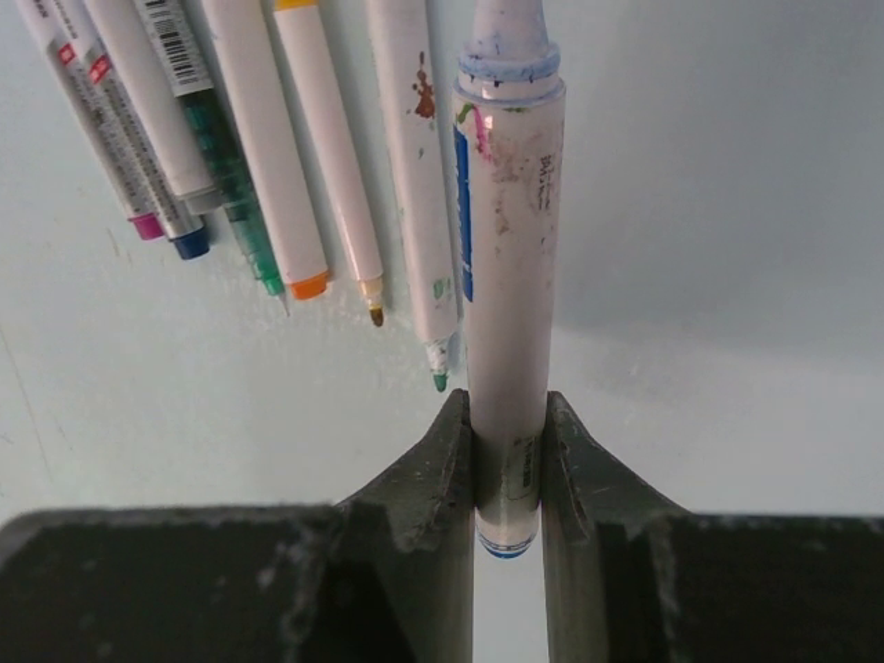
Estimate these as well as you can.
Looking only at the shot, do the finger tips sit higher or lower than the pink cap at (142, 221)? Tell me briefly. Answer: In the shot, the finger tips appear lower than the pink cap at (142, 221).
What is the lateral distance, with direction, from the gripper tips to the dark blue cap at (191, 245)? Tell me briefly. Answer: Probably 0.094m left.
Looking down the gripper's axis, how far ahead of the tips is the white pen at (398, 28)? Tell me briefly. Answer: The white pen at (398, 28): 0.051m.
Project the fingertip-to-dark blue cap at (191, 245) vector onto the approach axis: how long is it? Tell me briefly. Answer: Approximately 0.049m.
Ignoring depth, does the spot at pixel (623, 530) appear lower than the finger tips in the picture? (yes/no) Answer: Yes.
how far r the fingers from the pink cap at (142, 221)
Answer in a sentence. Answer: It measures 0.120m.
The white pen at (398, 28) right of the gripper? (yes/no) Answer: No.
